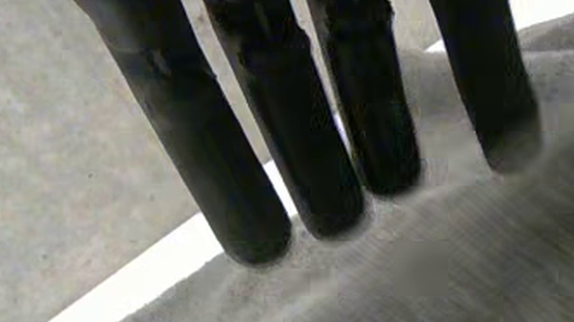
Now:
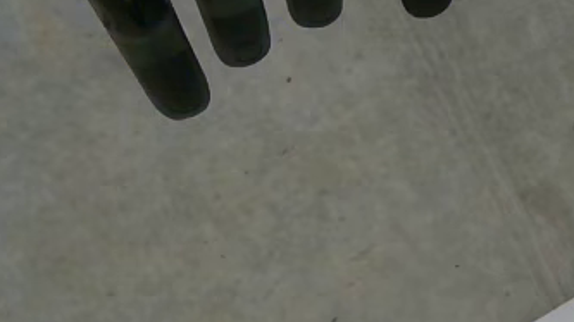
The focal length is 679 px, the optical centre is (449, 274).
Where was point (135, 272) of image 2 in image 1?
out of view
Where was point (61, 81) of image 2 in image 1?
out of view
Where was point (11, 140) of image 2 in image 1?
out of view
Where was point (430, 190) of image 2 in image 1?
[41, 97]
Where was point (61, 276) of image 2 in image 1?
out of view
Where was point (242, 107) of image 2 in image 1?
out of view
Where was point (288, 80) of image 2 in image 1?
out of view
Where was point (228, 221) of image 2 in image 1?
out of view
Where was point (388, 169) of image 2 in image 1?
out of view
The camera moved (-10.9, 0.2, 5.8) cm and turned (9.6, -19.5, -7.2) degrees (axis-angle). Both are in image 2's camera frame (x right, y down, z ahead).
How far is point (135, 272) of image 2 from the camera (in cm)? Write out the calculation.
Same point in image 1: out of view, so can't triangulate
Depth by eye ≈ 60.8 cm
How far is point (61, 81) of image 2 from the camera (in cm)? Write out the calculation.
Same point in image 1: out of view, so can't triangulate
Depth by eye ≈ 58.7 cm
